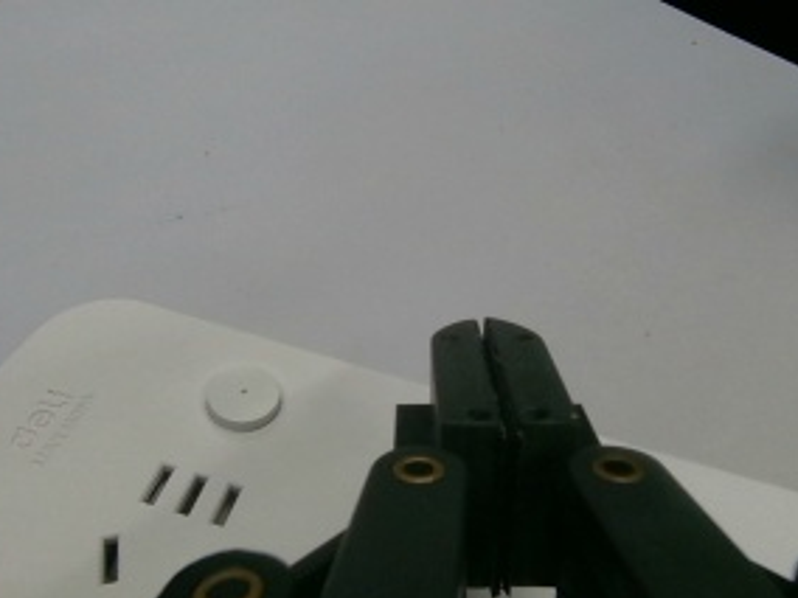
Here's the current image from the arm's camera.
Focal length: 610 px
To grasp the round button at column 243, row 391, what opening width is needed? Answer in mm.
~14 mm
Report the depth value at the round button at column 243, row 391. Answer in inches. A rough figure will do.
~5 in
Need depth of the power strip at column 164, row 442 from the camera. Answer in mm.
~111 mm
